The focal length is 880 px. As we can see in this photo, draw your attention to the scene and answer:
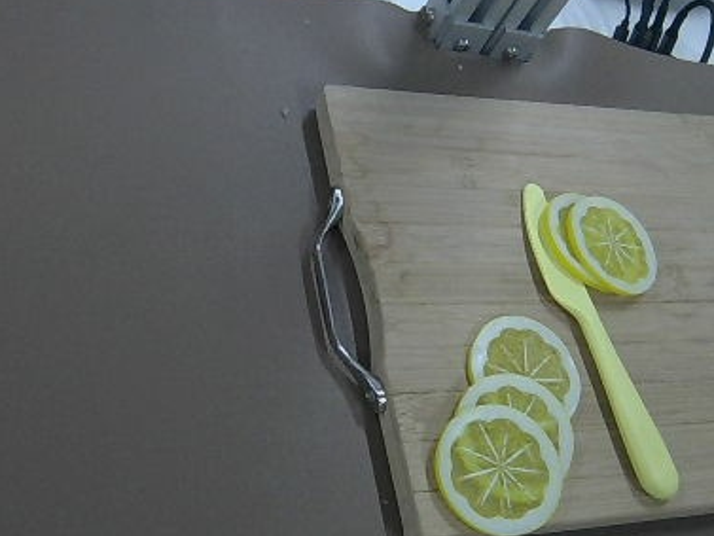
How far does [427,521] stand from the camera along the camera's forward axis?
37.3 centimetres

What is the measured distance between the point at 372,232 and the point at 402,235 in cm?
1.6

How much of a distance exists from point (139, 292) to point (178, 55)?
0.470ft

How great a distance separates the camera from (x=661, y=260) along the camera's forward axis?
50.2 centimetres

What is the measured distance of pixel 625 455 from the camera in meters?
0.427

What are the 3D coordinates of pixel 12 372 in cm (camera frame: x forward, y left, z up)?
(35.2, 14.1, -4.3)

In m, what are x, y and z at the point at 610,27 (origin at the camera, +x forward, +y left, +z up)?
(0.792, -0.219, 0.208)

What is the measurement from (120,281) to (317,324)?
0.307 ft

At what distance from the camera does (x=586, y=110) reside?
541mm

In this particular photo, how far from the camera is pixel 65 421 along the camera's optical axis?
0.350m

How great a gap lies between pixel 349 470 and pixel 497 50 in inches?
11.27

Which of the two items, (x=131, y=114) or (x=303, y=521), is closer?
(x=303, y=521)

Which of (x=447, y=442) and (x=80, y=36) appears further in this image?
(x=80, y=36)

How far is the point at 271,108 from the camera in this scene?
1.542 feet

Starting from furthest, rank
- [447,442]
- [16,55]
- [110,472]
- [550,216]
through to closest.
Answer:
[550,216]
[16,55]
[447,442]
[110,472]

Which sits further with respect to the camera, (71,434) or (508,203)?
(508,203)

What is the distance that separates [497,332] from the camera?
1.414 ft

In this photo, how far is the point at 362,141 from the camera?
465mm

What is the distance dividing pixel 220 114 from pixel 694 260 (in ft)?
0.906

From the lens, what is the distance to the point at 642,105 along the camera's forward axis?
583mm

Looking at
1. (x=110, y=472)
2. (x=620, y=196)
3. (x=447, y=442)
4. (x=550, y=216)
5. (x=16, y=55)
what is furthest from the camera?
(x=620, y=196)

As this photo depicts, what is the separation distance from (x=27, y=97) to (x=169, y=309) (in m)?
0.128

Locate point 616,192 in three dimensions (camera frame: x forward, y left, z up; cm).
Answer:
(51.5, -14.7, 4.3)
